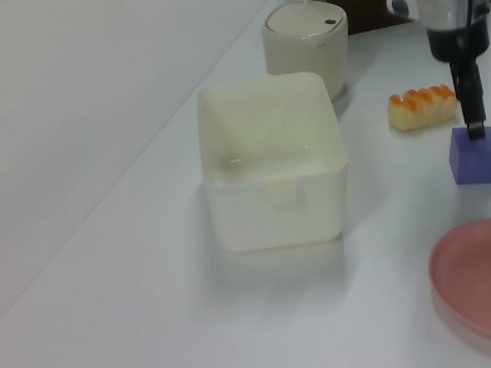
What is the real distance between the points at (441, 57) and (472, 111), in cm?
8.2
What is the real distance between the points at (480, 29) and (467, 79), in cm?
6.3
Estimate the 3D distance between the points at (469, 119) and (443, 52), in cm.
9.2
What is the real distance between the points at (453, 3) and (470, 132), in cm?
19.1
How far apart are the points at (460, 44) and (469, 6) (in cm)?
5.4
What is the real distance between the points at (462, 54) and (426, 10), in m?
0.075
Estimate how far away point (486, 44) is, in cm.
96.2
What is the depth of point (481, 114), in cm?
96.4
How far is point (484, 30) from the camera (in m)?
0.950
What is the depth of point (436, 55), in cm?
97.8
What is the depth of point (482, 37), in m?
0.953
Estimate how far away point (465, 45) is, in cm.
94.7
